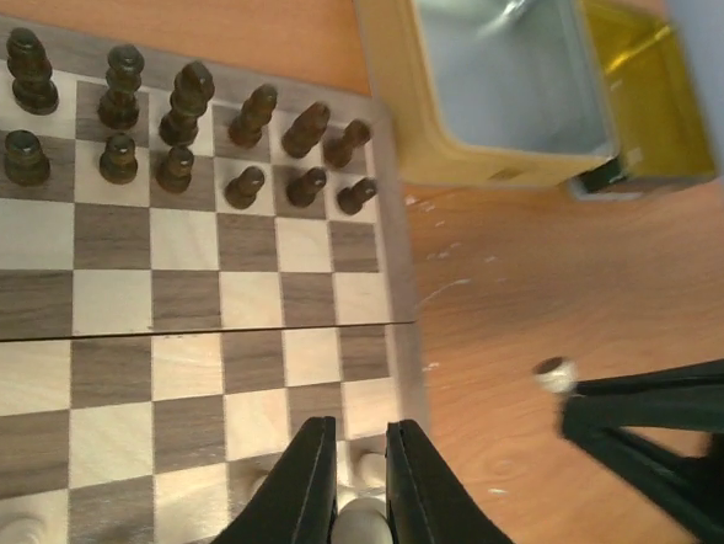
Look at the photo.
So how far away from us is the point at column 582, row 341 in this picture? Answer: Around 39.3 centimeters
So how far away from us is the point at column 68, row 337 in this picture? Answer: Around 19.4 centimeters
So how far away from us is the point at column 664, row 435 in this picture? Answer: Around 42.1 centimeters
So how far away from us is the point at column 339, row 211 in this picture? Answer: Around 27.3 centimeters
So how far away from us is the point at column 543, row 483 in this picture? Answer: Around 33.8 centimeters
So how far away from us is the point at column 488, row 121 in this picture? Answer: Around 39.4 centimeters
